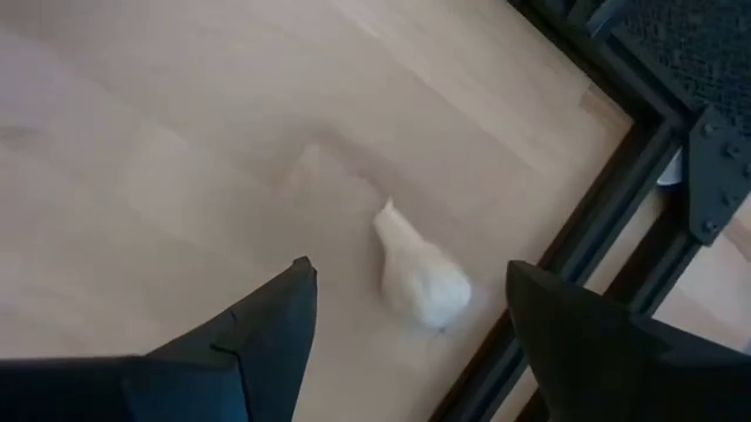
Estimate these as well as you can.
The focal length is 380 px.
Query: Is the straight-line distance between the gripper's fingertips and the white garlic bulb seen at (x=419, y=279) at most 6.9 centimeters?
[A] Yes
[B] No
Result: B
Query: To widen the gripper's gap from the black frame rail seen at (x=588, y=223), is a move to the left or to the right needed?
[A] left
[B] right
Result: A
